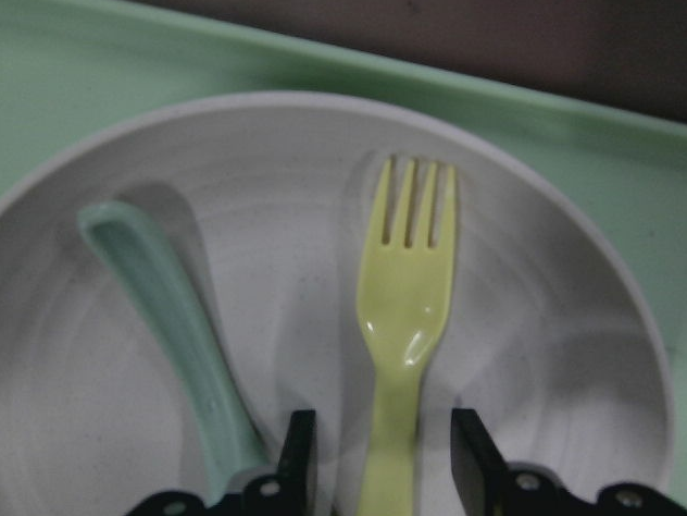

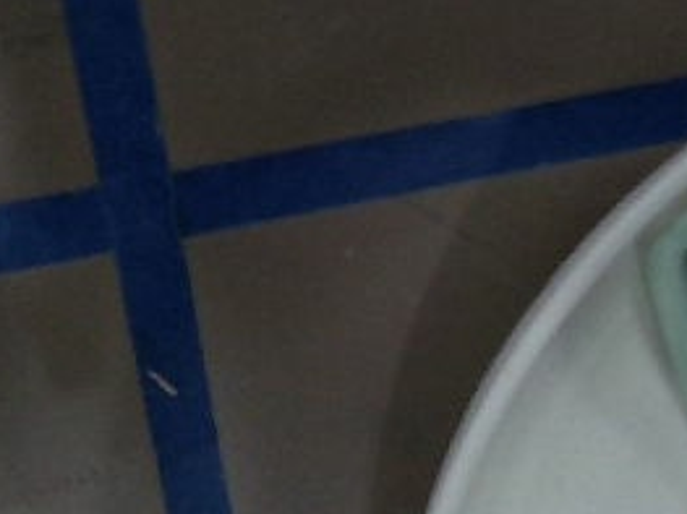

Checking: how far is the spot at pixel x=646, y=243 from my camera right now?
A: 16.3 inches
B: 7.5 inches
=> B
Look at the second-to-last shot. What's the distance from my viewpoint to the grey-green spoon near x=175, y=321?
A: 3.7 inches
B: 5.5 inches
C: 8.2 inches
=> B
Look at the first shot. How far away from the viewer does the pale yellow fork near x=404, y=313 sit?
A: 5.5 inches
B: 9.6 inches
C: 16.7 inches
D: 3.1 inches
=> A
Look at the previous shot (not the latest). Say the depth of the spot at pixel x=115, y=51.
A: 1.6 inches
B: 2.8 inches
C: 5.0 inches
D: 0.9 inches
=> C
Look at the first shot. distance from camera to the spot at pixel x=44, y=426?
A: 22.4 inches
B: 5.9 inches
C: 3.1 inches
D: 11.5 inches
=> B
